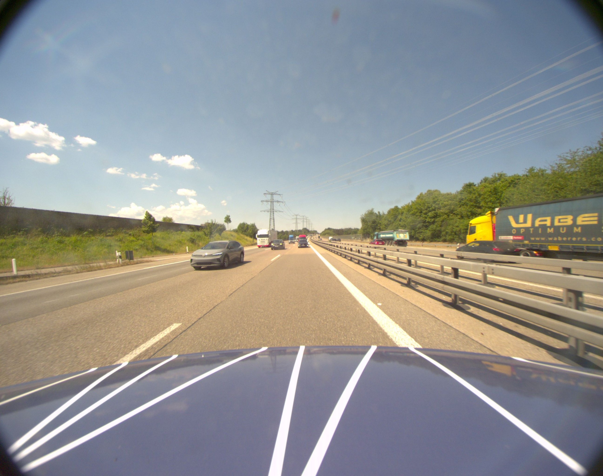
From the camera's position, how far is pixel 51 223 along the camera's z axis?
2347cm

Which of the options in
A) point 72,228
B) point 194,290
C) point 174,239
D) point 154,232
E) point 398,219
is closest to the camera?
point 194,290

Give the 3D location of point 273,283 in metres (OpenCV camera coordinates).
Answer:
(-1.12, 1.65, 8.02)

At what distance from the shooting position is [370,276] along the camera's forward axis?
29.8ft

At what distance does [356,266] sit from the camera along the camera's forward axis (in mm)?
12307

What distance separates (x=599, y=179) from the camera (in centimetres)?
2433

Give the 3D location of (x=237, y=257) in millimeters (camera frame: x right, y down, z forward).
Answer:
(-4277, 1105, 13927)

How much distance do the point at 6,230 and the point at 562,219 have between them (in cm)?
4325

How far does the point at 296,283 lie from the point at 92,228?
33647 mm

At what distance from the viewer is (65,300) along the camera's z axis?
21.7 ft

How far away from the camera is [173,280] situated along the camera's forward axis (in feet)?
31.2

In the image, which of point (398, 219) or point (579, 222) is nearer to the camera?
point (579, 222)

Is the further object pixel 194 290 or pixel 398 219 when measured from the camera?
pixel 398 219

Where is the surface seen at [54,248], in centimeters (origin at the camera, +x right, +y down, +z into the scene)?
(-2474, 79, 2113)

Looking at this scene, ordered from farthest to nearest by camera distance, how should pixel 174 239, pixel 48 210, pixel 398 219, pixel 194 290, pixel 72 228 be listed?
pixel 398 219 > pixel 174 239 > pixel 72 228 > pixel 48 210 > pixel 194 290

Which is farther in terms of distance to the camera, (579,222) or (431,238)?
(431,238)

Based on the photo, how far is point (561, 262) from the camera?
35.3 ft

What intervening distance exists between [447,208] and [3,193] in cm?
7163

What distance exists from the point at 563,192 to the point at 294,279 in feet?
126

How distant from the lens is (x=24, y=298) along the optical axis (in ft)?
23.5

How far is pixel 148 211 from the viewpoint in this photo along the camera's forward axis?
3176cm

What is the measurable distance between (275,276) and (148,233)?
3049cm

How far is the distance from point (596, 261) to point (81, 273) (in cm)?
2898
